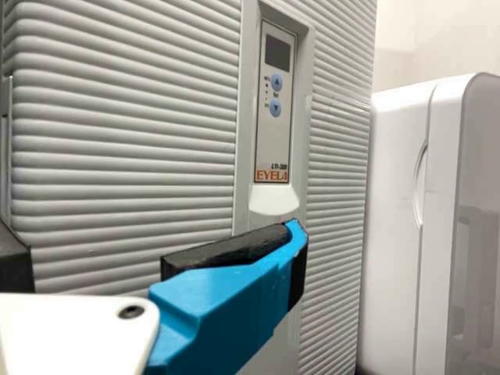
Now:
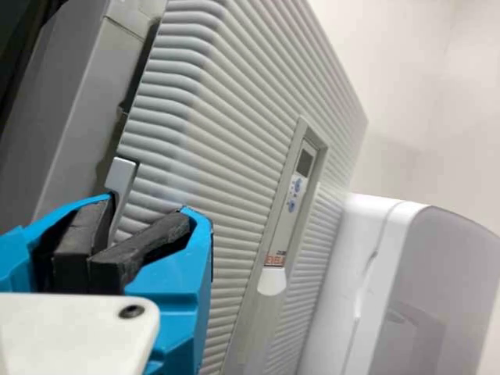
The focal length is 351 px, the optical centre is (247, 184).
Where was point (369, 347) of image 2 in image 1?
[443, 255]
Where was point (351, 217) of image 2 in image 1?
[385, 117]
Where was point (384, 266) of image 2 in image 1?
[441, 157]
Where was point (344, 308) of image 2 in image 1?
[401, 220]
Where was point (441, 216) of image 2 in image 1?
[494, 84]
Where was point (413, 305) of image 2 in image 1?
[484, 197]
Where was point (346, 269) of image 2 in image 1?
[393, 177]
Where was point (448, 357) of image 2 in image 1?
out of view
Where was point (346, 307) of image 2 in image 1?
[403, 219]
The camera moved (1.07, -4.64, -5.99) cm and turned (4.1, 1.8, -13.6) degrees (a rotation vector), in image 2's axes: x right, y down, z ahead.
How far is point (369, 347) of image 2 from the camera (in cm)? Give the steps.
Match in image 1: (443, 255)
Lens distortion: small
Corrected for the turn = (443, 255) rotated by (-4.1, -1.8, 13.6) degrees = (408, 323)
Parallax in x = 408 - 369 = 39 px
Pixels from centre = 408 - 247 = 161 px
Depth = (focal length * move right - pixels from centre * move ahead) / parallax = (351 * 1.07 - 161 * (-5.99)) / 39 = (375.57 - (-964.39)) / 39 = 1339.96 / 39 = 34.4 cm
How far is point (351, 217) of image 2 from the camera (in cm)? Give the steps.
Match in image 1: (385, 117)
Lens distortion: small
Corrected for the turn = (385, 117) rotated by (-4.1, -1.8, 13.6) degrees = (380, 175)
Parallax in y = 175 - 217 = -42 px
Pixels from centre = 175 - 184 = -9 px
Depth = (focal length * move down - pixels from centre * move ahead) / parallax = (351 * (-4.64) - (-9) * (-5.99)) / (-42) = (-1628.64 - 53.91) / (-42) = -1682.55 / (-42) = 40.1 cm
